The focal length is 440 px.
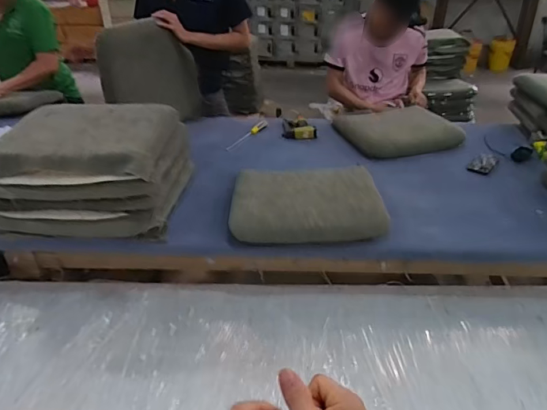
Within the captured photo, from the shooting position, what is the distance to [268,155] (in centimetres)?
171.8

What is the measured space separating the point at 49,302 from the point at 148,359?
0.374m

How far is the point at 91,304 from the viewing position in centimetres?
120.8

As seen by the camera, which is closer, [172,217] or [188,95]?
[172,217]

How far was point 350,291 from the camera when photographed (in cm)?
123.0

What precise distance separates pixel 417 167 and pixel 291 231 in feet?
2.369

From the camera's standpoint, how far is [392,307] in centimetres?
117.1

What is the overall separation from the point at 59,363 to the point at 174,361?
0.850 ft

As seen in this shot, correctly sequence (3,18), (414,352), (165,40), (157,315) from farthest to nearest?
(3,18) → (165,40) → (157,315) → (414,352)

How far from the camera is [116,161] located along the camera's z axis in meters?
1.127

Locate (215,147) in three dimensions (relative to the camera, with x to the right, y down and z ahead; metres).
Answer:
(-0.247, -0.246, 1.913)

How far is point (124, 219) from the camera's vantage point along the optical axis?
122.5cm

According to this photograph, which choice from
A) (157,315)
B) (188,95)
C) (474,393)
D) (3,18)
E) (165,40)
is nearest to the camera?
(474,393)

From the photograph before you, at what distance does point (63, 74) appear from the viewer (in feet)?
7.941

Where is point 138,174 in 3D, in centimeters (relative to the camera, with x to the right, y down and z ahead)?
(-33.4, -7.5, 112.2)

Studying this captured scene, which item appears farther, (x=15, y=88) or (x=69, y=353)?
(x=15, y=88)

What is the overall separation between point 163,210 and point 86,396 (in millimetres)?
489

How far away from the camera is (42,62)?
7.141 ft

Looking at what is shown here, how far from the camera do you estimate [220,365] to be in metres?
1.021

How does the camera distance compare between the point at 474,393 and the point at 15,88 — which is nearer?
the point at 474,393

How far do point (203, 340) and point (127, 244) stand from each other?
35.8 cm

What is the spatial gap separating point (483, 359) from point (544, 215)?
0.524 m

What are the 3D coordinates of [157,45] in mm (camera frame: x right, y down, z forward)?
(-448, -623, 1753)
